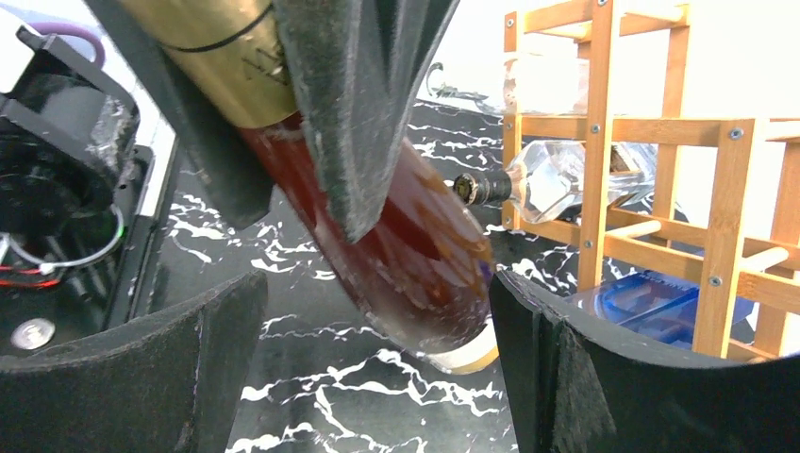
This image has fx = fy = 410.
**Q: lateral offset of the wine bottle at (x=415, y=269) from the end effector's fingertips. In millimeters, please. Roughly is fine.**
13 mm right or so.

**Quick check: fingertips to the wine rack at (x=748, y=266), along the approach axis, how far in millimeters? Roughly is fine.**
I'd say 83 mm.

**can u tell if the wine rack is left or right of gripper**
That's right.

**What's the range from the camera to the wine bottle at (x=415, y=269) in millimeters? Roughly is fine.**
138 mm from the camera.

